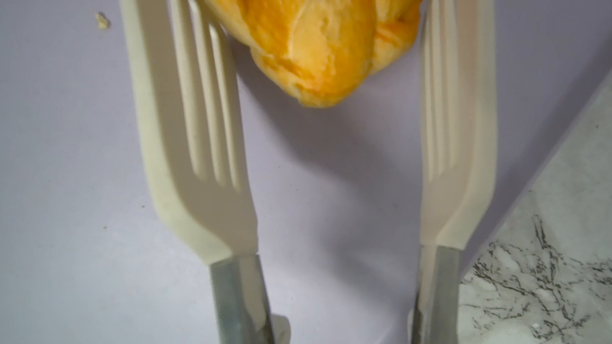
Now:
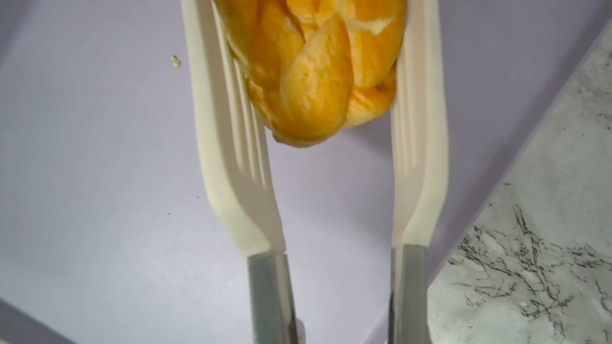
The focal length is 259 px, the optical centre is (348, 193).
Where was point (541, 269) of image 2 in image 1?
[557, 286]
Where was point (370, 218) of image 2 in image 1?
[367, 231]
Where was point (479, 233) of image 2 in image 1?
[492, 248]
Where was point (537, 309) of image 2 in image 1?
[550, 330]
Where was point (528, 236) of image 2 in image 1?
[547, 251]
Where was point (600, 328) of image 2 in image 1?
out of view
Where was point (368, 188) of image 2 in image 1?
[365, 195]
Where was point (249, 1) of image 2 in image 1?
out of view
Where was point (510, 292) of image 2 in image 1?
[522, 312]
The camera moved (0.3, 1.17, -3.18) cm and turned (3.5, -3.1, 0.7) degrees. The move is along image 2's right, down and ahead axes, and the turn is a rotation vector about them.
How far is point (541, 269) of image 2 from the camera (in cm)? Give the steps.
In image 1: (557, 286)
Lens distortion: small
With the camera's turn undone = (557, 286) rotated by (-3.5, 3.1, -0.7) degrees = (588, 306)
Parallax in x = 588 - 541 = 47 px
Pixels from centre = 588 - 348 = 240 px
Depth = (focal length × move right - pixels from centre × move ahead) / parallax = (259 × 0.3 - 240 × (-3.18)) / 47 = (77.7 - (-763.2)) / 47 = 840.9 / 47 = 17.9 cm
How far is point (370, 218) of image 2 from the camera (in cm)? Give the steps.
In image 1: (367, 231)
Lens distortion: small
With the camera's turn undone = (367, 231) rotated by (-3.5, 3.1, -0.7) degrees = (382, 247)
Parallax in y = 247 - 218 = 29 px
Pixels from centre = 247 - 193 = 54 px
Depth = (focal length × move down - pixels from centre × move ahead) / parallax = (259 × 1.17 - 54 × (-3.18)) / 29 = (303.03 - (-171.72)) / 29 = 474.75 / 29 = 16.4 cm
